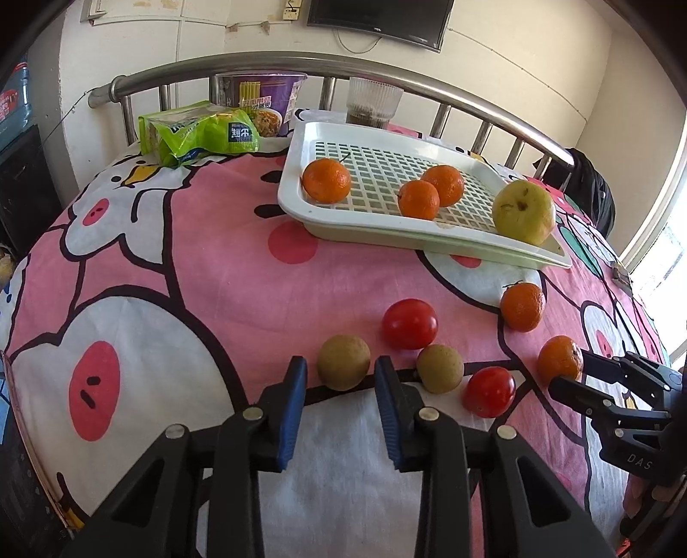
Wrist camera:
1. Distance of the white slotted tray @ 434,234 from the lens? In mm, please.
168 mm
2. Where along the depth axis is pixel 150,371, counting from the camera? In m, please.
0.109 m
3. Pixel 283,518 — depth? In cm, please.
8.1 cm
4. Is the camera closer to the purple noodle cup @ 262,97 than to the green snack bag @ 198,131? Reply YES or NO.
NO
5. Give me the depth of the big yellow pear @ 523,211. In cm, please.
19.4 cm
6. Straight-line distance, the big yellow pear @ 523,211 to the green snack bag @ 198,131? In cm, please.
34.2 cm
